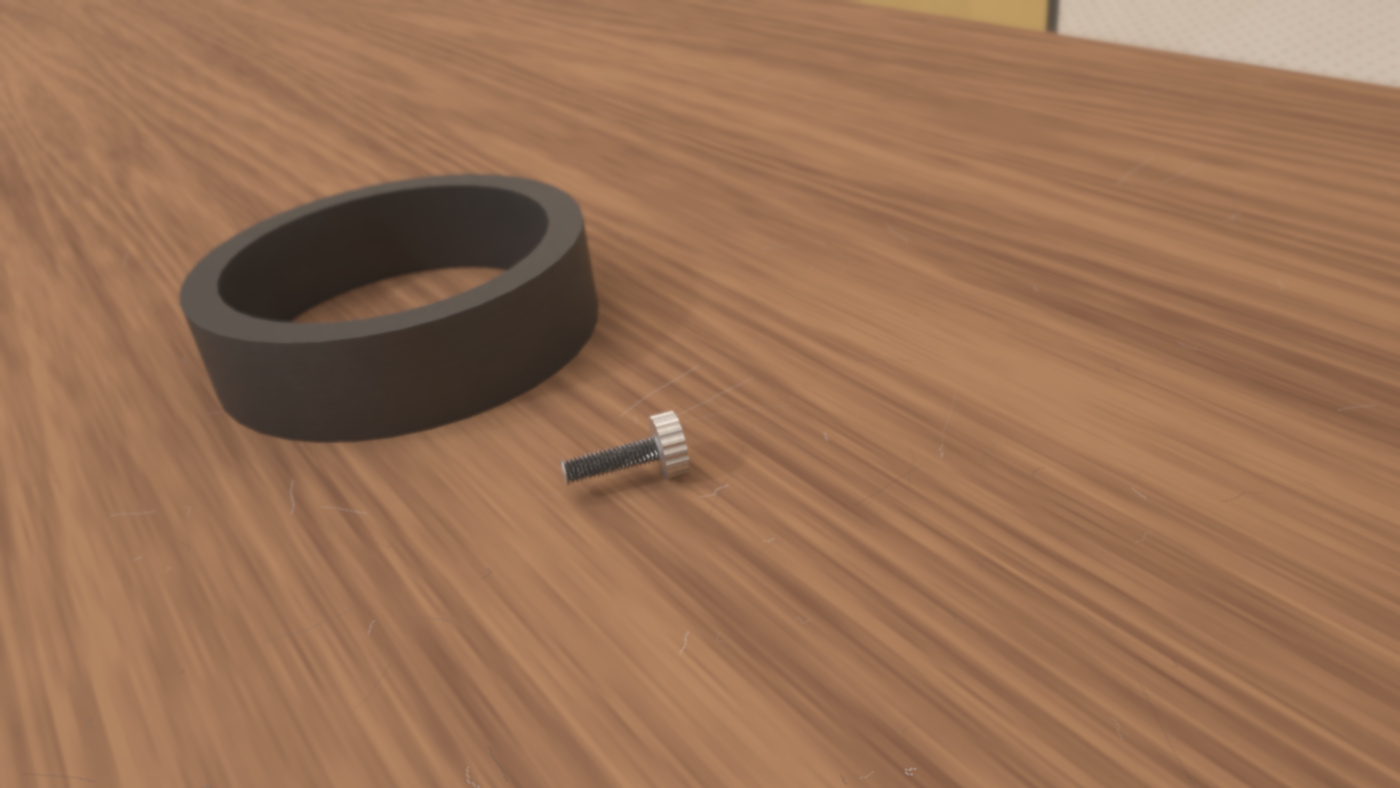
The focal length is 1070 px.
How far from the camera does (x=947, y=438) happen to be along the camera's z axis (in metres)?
0.202

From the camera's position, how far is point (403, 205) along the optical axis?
0.931 ft

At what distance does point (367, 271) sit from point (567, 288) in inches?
3.15

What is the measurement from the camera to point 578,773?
0.145 m

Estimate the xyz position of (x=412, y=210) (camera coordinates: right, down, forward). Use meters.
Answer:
(-0.076, -0.049, 0.285)

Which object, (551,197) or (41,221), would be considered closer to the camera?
(551,197)

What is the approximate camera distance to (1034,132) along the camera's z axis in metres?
0.337

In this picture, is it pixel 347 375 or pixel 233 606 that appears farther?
pixel 347 375

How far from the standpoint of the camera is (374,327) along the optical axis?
21.3cm

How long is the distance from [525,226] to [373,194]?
0.138 ft

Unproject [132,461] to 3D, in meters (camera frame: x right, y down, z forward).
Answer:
(-0.119, 0.014, 0.226)

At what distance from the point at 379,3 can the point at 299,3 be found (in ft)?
0.218

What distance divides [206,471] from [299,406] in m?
0.023

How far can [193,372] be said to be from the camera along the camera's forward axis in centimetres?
25.8

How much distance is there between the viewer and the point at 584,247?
24.7 centimetres

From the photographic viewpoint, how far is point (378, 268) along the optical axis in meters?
0.290

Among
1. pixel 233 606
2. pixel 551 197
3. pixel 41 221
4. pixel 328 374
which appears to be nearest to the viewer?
pixel 233 606

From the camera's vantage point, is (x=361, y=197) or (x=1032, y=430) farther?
(x=361, y=197)

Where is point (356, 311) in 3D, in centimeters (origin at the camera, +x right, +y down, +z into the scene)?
(-8.9, -2.1, 27.7)

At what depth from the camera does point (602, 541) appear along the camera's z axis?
186 mm

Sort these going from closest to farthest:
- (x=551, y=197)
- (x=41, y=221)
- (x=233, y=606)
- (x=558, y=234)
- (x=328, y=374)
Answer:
(x=233, y=606) < (x=328, y=374) < (x=558, y=234) < (x=551, y=197) < (x=41, y=221)

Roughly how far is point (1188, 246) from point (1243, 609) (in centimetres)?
12.8
